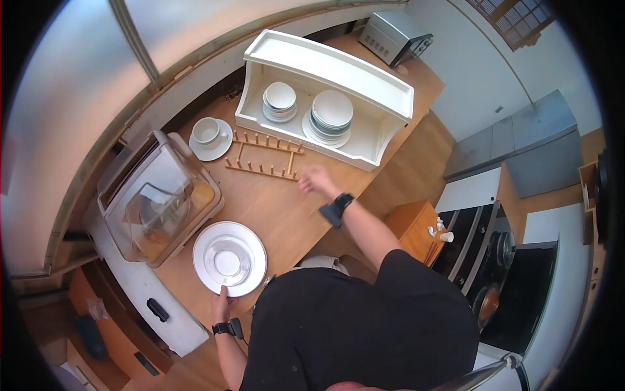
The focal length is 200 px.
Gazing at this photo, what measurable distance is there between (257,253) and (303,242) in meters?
0.168

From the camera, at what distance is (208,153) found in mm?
650

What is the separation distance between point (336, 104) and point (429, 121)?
6.057 ft

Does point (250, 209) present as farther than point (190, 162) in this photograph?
Yes

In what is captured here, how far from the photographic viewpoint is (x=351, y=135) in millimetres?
767

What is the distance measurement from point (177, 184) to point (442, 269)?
1.552 metres

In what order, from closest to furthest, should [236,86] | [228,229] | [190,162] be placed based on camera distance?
[190,162]
[228,229]
[236,86]

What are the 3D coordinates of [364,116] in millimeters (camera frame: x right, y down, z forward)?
(244, -342, 766)

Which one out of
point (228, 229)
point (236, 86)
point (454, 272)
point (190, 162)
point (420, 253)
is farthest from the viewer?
point (420, 253)

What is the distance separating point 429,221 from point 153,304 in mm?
1597

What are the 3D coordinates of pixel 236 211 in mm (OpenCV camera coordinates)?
(-239, 46, 663)

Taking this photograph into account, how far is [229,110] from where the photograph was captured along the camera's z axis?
70.7cm

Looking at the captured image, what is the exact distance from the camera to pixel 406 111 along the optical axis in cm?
55.3

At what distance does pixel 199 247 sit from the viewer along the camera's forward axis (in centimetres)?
59.1

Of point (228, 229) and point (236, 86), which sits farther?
point (236, 86)

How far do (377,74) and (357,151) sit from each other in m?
0.311

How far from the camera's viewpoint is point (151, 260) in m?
0.455

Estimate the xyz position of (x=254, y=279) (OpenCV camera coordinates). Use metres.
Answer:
(-0.169, 0.267, 0.607)

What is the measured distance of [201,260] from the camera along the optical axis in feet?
1.897

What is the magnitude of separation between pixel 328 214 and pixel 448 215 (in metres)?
1.414

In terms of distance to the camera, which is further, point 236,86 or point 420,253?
point 420,253

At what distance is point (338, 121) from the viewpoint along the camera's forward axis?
66.4cm

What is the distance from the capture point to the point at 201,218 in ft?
1.697
